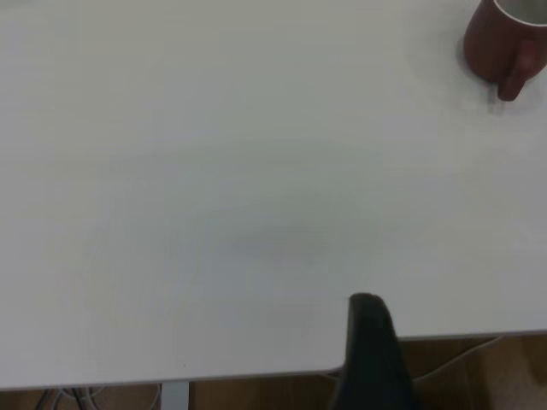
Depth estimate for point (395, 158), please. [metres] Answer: 0.541 metres.
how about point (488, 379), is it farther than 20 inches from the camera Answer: Yes.
